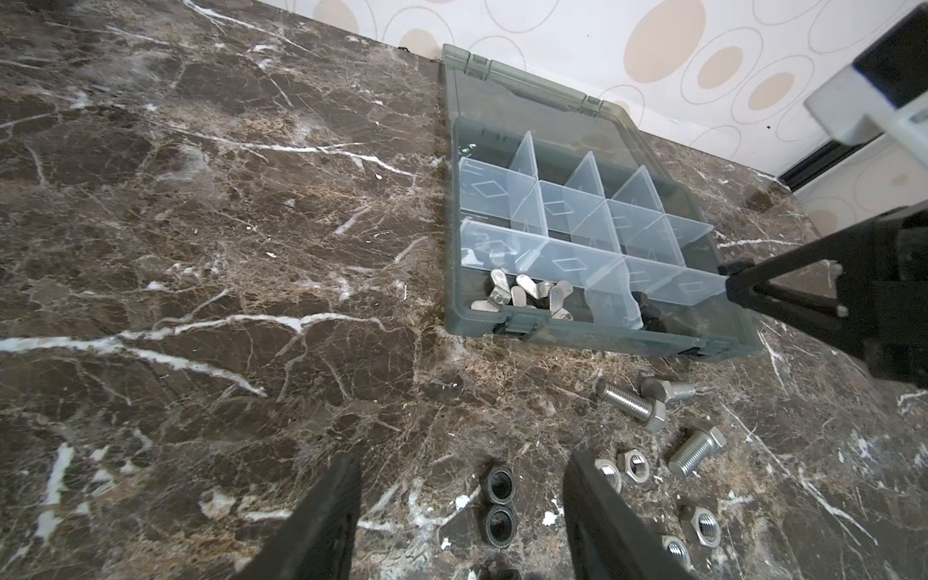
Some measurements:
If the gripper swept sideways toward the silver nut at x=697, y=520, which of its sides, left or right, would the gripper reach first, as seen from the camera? left
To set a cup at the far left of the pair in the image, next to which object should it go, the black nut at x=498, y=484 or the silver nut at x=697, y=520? the black nut
